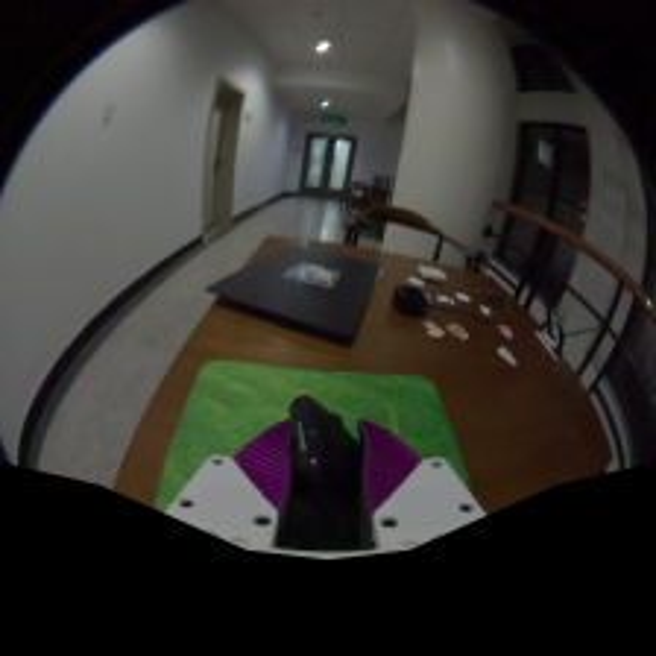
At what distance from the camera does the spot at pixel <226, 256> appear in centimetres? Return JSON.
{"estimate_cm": 235}
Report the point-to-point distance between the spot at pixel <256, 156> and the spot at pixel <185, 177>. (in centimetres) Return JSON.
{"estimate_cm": 233}
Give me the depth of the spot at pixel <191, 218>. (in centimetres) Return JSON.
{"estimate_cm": 217}
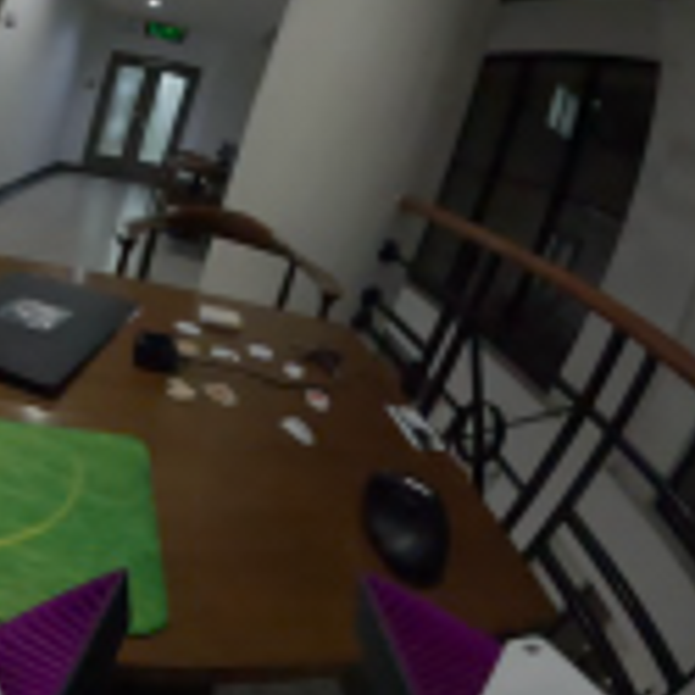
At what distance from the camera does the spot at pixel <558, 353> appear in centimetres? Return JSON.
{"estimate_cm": 414}
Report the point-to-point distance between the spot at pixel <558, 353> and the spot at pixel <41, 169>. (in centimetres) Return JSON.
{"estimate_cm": 627}
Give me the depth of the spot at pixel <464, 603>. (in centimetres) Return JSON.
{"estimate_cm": 40}
